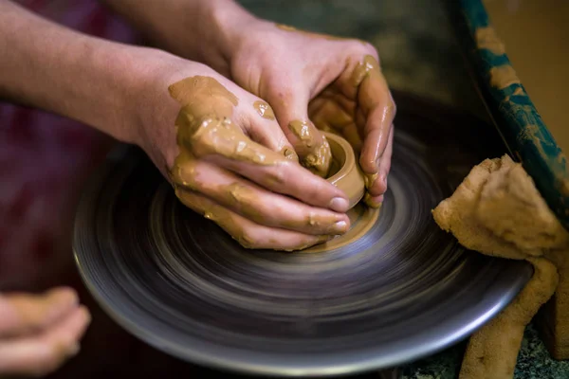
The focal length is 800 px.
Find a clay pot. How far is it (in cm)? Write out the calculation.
Position in the image: (345, 169)
Endpoints: (333, 134), (357, 203)
Size in the image = sqrt((357 - 333)^2 + (203 - 134)^2) = 73 px
True size ≈ 5.0 cm
Depth = focal length * true size / size in the image = 800 * 5.0 / 73 = 54.8 cm
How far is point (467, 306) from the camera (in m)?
0.481
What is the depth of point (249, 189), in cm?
49.7
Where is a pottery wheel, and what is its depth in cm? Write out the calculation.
Position in the image: (294, 291)
Endpoints: (85, 276), (525, 264)
Size in the image = sqrt((525 - 85)^2 + (276 - 264)^2) = 440 px
True size ≈ 28.1 cm
Depth = focal length * true size / size in the image = 800 * 28.1 / 440 = 51.1 cm
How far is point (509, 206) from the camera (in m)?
0.483
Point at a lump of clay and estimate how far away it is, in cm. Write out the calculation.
Position in the image: (501, 212)
Endpoints: (452, 194), (568, 239)
Size in the image = sqrt((568 - 452)^2 + (239 - 194)^2) = 124 px
True size ≈ 7.6 cm
Depth = focal length * true size / size in the image = 800 * 7.6 / 124 = 49.0 cm
